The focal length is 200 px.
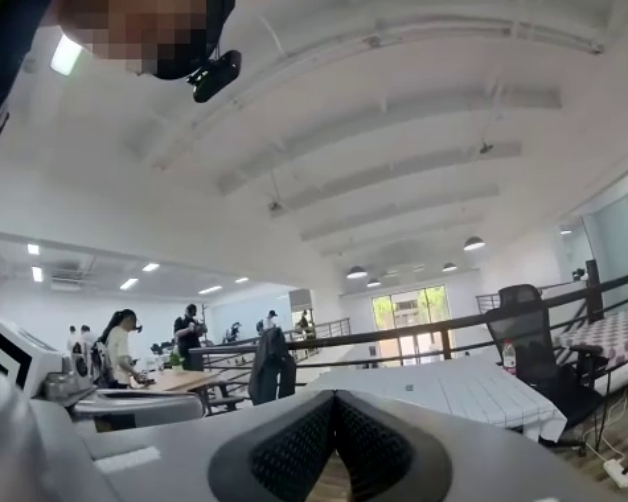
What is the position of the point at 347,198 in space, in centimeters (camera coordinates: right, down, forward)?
(69.0, -113.1, 426.1)

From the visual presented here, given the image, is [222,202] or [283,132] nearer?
[283,132]

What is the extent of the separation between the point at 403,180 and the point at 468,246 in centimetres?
210.7

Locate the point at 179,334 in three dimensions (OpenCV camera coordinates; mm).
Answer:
(-2143, 1211, 2658)

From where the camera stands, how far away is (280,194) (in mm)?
3957

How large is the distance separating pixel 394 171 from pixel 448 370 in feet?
11.56

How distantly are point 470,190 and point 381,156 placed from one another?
2.62 m

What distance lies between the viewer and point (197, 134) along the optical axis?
2.07 m

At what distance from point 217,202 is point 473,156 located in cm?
463.4

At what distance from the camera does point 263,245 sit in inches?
164.10

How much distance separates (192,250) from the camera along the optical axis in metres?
2.72

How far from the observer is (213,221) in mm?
3175

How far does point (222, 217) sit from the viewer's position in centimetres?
336.1

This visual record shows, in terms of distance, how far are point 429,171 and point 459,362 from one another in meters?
3.66

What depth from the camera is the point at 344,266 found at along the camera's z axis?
5938mm

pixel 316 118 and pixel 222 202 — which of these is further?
pixel 222 202

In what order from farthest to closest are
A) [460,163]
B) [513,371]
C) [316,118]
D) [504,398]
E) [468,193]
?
[468,193], [460,163], [316,118], [513,371], [504,398]

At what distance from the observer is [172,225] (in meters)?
2.51

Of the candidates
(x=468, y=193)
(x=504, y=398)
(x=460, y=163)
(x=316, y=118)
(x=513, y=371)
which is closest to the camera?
(x=504, y=398)

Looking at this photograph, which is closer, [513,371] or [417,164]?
[513,371]

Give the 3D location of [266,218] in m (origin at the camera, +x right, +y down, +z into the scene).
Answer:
(-1.023, -0.707, 4.340)

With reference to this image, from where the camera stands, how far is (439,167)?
3270mm

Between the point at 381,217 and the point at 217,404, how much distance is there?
15.611 feet
